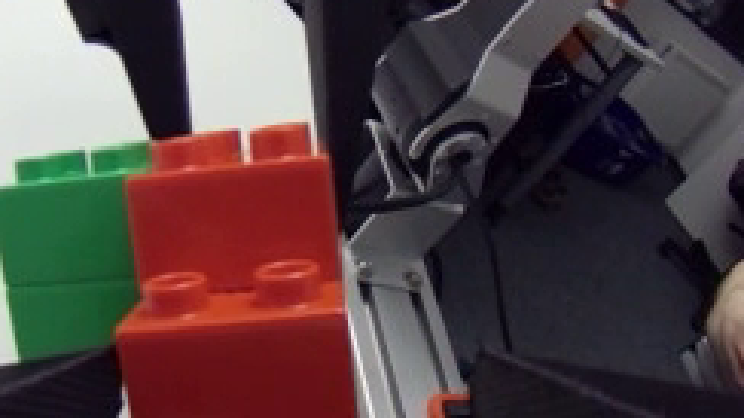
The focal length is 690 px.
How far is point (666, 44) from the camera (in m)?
2.802
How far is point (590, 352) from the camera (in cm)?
183.7
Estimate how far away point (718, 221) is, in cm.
270.0
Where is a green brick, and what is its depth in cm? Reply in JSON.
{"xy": [62, 209], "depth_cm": 12.0}
